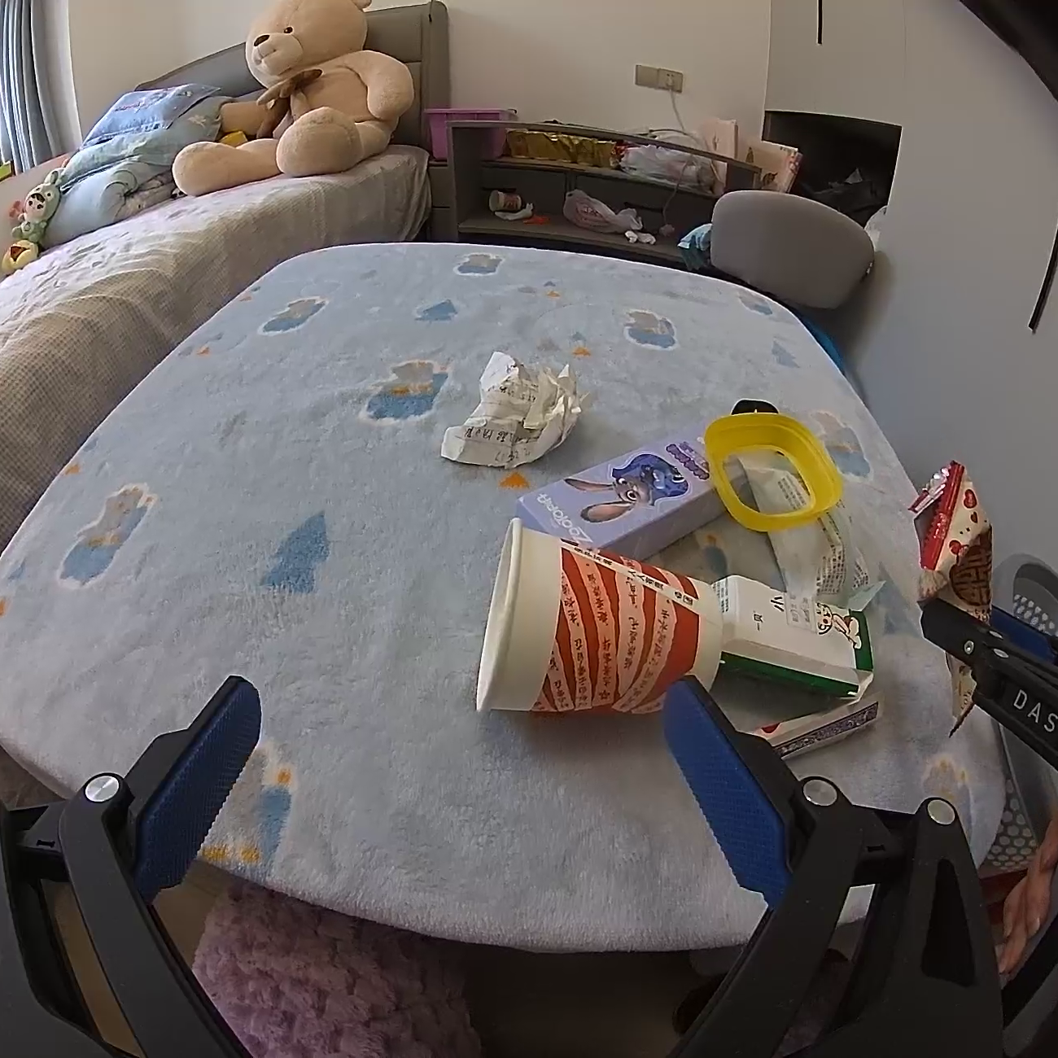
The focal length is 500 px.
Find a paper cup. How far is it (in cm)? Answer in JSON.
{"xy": [583, 630], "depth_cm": 15.0}
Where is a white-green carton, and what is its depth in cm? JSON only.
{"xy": [782, 637], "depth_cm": 18.0}
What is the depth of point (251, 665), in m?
0.207
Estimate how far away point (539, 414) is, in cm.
27.2
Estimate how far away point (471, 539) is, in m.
0.252
